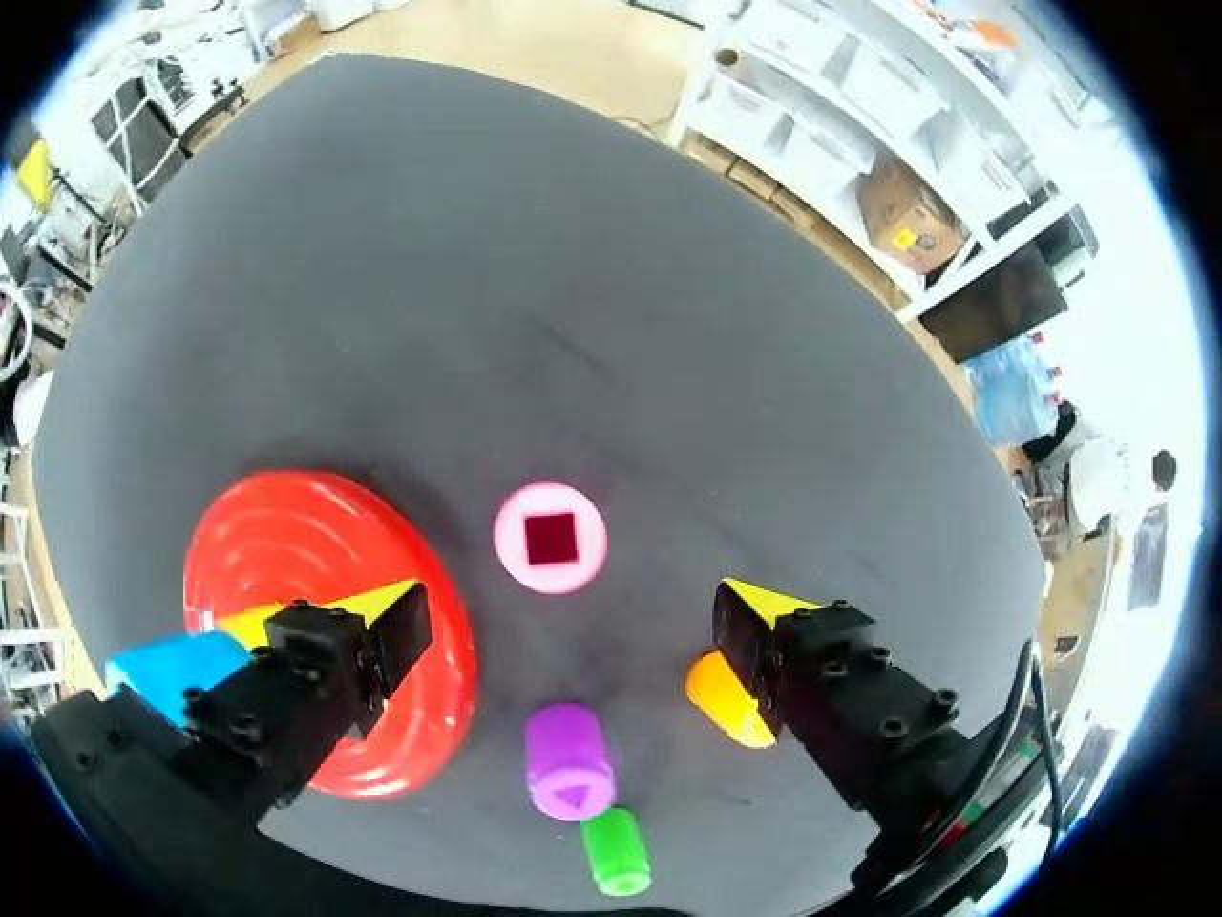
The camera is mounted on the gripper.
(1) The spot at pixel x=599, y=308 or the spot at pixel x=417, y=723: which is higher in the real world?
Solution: The spot at pixel x=417, y=723
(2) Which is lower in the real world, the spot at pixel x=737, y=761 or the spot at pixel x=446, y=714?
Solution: The spot at pixel x=737, y=761
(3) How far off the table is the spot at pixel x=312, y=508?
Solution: About 2.3 cm
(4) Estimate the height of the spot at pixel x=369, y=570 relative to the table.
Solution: About 2.3 cm
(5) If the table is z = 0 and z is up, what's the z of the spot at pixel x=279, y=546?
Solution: About 2.5 cm
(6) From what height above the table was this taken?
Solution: About 18.0 cm
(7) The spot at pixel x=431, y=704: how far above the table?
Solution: About 2.3 cm
